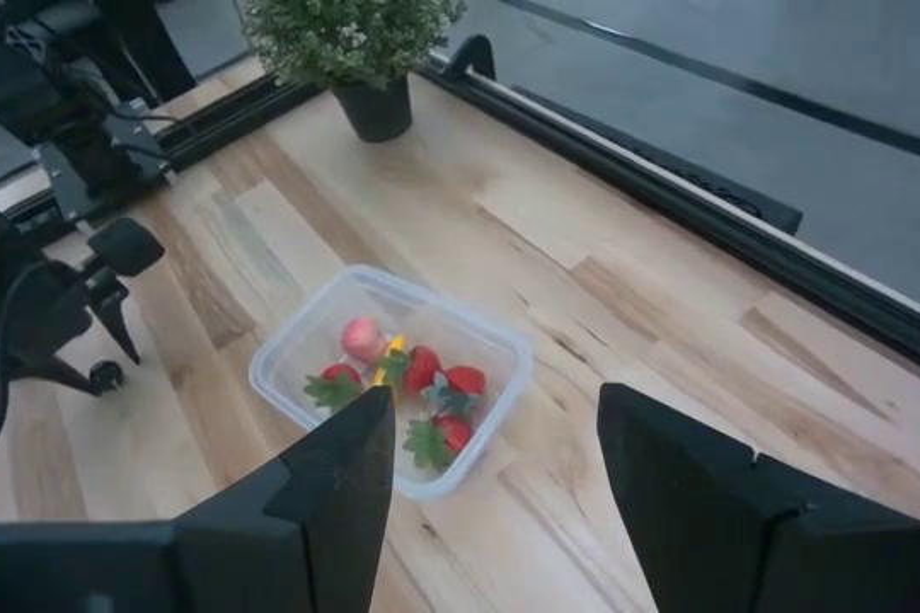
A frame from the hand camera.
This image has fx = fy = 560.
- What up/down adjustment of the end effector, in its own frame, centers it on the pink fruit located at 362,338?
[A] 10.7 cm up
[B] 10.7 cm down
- B
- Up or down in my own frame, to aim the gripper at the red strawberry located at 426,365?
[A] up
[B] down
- B
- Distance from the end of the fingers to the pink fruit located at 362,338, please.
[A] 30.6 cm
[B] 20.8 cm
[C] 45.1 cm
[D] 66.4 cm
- A
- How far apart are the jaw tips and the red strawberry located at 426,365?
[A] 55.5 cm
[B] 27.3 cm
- B
